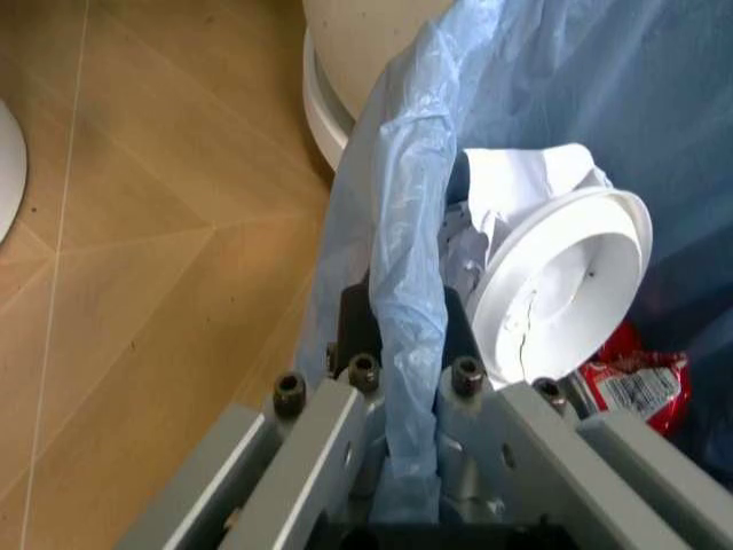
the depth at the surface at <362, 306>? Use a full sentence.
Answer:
The surface at <362, 306> is at a depth of 0.116 metres.
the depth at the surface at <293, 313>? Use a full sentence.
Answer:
The surface at <293, 313> is at a depth of 0.491 metres.
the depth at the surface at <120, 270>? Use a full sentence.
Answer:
The surface at <120, 270> is at a depth of 0.482 metres.
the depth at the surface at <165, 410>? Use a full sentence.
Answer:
The surface at <165, 410> is at a depth of 0.432 metres.
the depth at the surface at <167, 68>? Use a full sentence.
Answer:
The surface at <167, 68> is at a depth of 0.607 metres.
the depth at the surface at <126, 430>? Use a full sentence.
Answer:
The surface at <126, 430> is at a depth of 0.420 metres.
